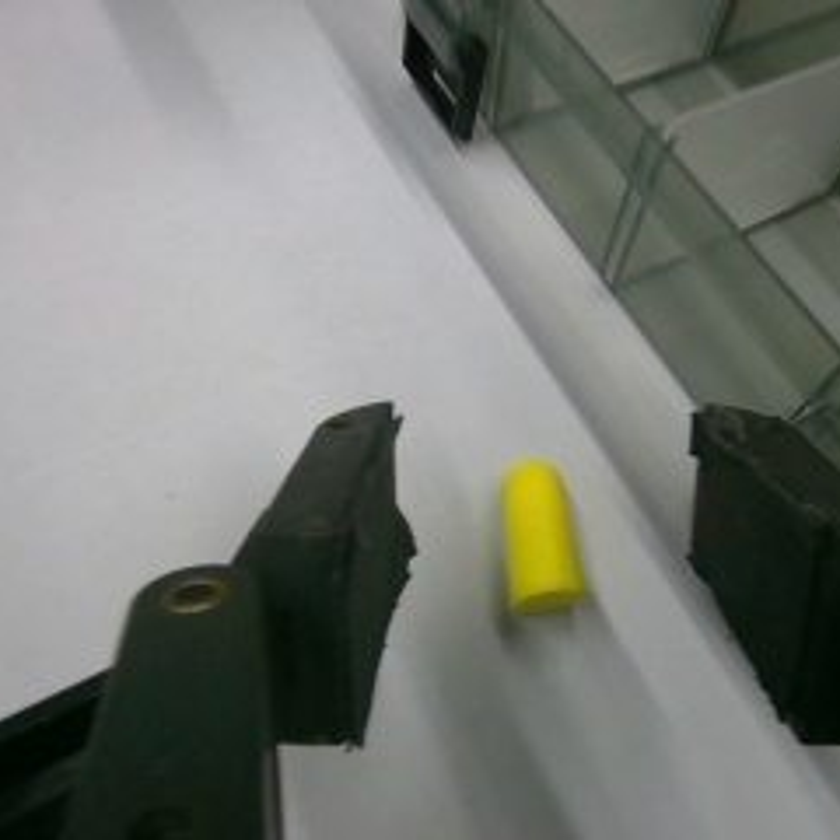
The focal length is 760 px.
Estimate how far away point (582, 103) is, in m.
0.13
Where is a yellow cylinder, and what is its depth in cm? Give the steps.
Position in the image: (544, 575)
Edge pixels: (541, 462), (548, 609)
Apparent span = sqrt((548 - 541)^2 + (609 - 462)^2) = 147 px
True span ≈ 2.4 cm
Depth = focal length * true span / apparent span = 760 * 2.4 / 147 = 12.4 cm
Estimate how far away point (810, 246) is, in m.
0.17
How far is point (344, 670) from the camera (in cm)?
7.2
